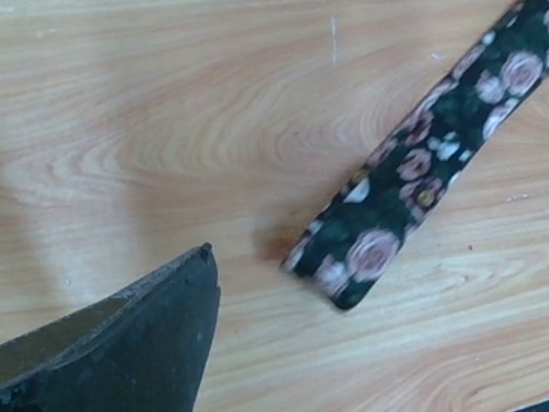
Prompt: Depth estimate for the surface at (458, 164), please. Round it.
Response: about 32 cm

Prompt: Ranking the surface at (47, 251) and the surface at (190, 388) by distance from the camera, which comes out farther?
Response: the surface at (47, 251)

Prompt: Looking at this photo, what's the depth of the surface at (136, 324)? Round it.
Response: about 11 cm

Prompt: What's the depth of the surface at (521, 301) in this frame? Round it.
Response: about 34 cm

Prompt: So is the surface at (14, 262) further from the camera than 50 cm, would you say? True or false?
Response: false

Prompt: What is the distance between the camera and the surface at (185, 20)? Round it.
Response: about 31 cm

